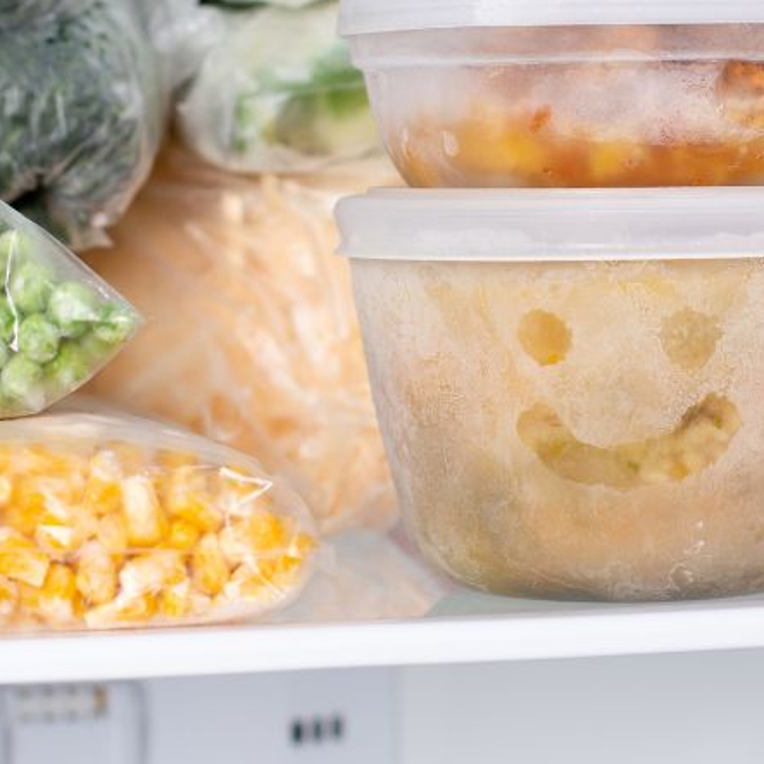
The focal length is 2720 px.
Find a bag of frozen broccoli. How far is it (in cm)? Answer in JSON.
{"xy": [276, 93], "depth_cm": 82.5}
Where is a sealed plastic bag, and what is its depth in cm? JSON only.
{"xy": [250, 326], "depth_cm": 85.0}
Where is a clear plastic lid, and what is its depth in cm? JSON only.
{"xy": [630, 225], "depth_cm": 72.7}
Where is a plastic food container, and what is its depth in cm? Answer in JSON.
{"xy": [619, 73], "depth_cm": 74.2}
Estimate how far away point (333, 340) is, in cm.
85.4
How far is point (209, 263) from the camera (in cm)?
85.5
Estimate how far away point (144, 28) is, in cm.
84.4
